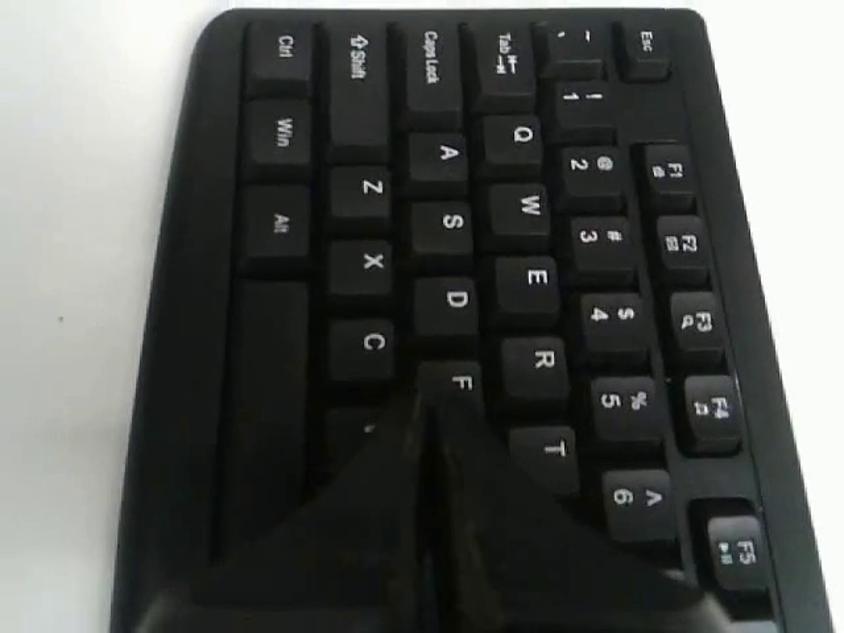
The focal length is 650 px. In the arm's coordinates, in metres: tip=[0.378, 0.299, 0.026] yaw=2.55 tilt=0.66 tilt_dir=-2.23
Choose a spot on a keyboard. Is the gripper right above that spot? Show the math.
Keyboard: at (479, 205)
Where the gripper would land: (422, 473)
Error right in the picture ≈ 0.014 m
Error up in the picture ≈ 0.062 m
Picture right, in the arm's axes = (cos(yaw), sin(yaw)) = (cos(2.55), sin(2.55)) = (-0.830, 0.558)
Picture up, in the arm's axes = (-sin(yaw), cos(yaw)) = (-0.558, -0.830)
Move = error right × picture right + error up × picture up = 0.014 × (-0.830, 0.558) + 0.062 × (-0.558, -0.830) = (-0.046, -0.044) m
Goal = tip + move = (0.378, 0.299) + (-0.046, -0.044) = (0.332, 0.255) m
Distance to move = √((-0.046)² + (-0.044)²) = 0.064 m
Lined up (within 0.02 m)? 0.064 ≥ 0.02, so no
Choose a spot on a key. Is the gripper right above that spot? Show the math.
Key: at (359, 95)
Where the gripper would land: (422, 473)
Error right in the picture ≈ -0.017 m
Error up in the picture ≈ 0.091 m
Picture right, in the arm's axes = (cos(yaw), sin(yaw)) = (cos(2.55), sin(2.55)) = (-0.830, 0.558)
Picture up, in the arm's axes = (-sin(yaw), cos(yaw)) = (-0.558, -0.830)
Move = error right × picture right + error up × picture up = -0.017 × (-0.830, 0.558) + 0.091 × (-0.558, -0.830) = (-0.037, -0.085) m
Goal = tip + move = (0.378, 0.299) + (-0.037, -0.085) = (0.341, 0.214) m
Distance to move = √((-0.037)² + (-0.085)²) = 0.093 m
Lined up (within 0.02 m)? 0.093 ≥ 0.02, so no
